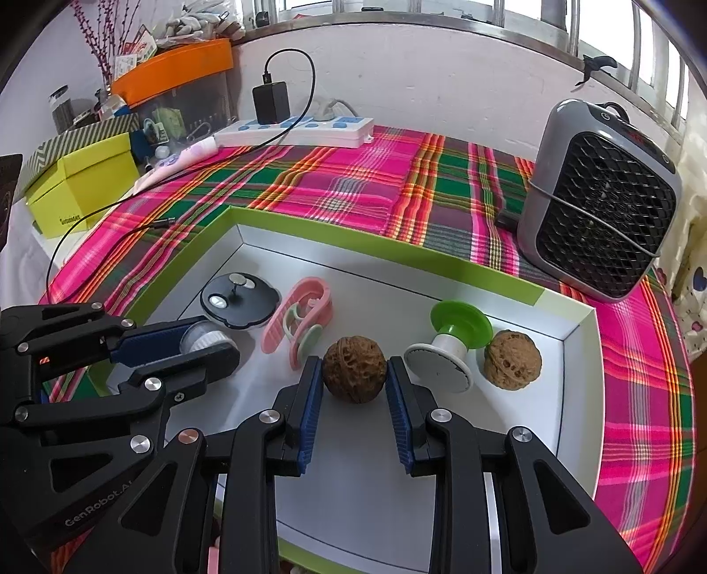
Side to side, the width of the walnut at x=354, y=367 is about 2.7 centimeters.
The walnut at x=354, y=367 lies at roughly 10.8 centimeters from the camera.
